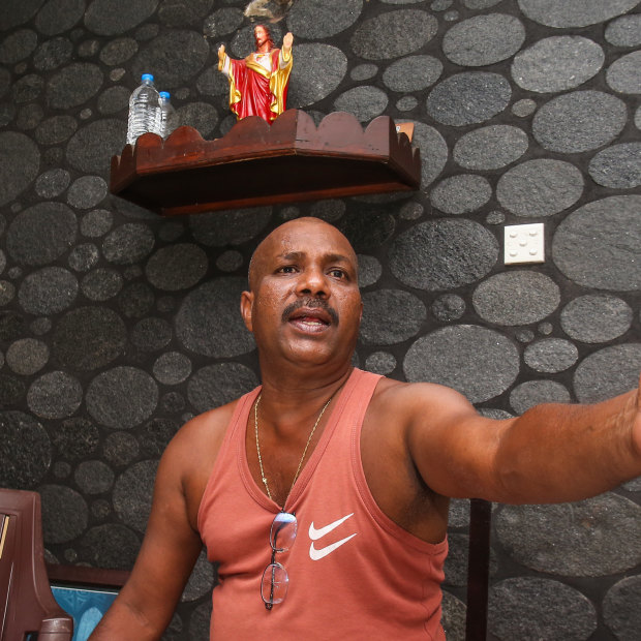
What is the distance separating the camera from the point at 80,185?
2.47m

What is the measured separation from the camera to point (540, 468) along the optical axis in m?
0.80

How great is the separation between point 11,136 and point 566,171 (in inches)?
82.9

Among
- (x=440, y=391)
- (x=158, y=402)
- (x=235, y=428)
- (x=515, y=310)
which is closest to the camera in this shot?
(x=440, y=391)

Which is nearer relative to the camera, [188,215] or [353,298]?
[353,298]

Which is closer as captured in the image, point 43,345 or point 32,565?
point 32,565

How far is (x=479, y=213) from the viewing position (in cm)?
187

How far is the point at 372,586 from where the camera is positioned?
1.10 meters

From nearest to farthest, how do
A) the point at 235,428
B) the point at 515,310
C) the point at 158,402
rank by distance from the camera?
the point at 235,428, the point at 515,310, the point at 158,402

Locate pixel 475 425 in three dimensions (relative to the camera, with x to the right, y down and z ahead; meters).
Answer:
(0.22, 0.15, 0.95)

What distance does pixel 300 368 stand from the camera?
130 cm

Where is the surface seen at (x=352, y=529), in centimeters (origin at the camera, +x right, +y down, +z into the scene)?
(5, 35, 111)

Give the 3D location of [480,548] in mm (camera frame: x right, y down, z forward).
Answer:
(300, 427, 1241)

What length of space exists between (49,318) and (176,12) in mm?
1240

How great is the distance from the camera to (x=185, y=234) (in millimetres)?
2258

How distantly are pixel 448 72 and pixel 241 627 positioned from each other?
164cm

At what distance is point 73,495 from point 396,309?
4.07 ft

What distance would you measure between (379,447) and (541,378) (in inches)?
29.2

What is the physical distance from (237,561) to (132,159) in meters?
1.26

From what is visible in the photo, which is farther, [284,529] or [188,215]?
[188,215]

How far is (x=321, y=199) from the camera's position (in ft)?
6.86

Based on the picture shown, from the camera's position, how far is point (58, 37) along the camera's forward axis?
8.82ft

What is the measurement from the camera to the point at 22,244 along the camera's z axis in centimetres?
250
